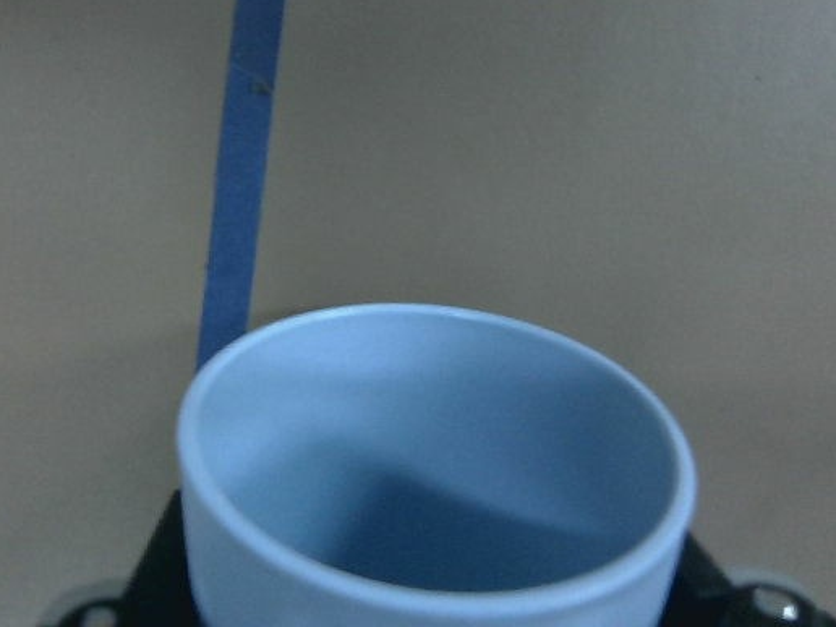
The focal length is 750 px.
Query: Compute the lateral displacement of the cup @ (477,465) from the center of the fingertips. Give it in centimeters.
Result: right 1.5
